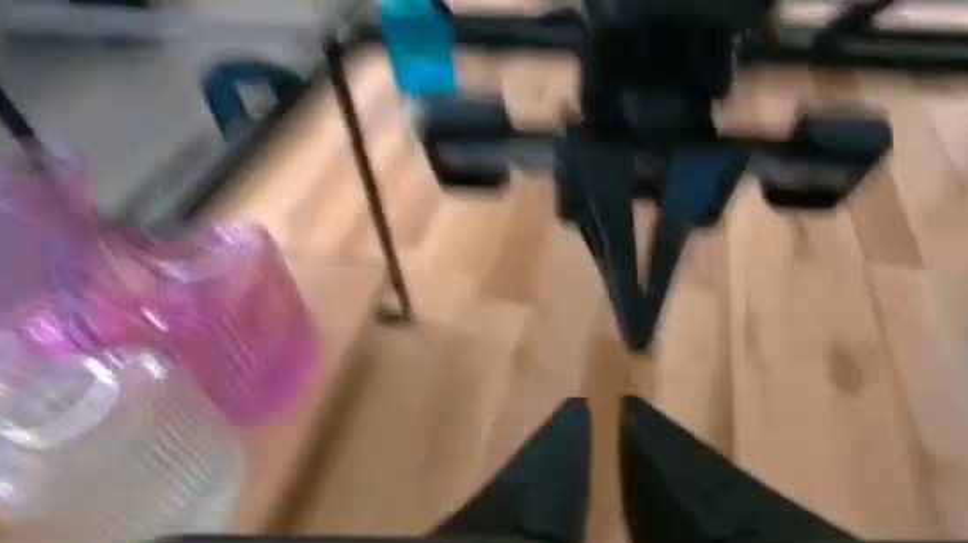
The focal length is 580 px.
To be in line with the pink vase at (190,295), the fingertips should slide 15.7 cm to the left.
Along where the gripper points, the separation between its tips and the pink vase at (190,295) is 12.2 cm.
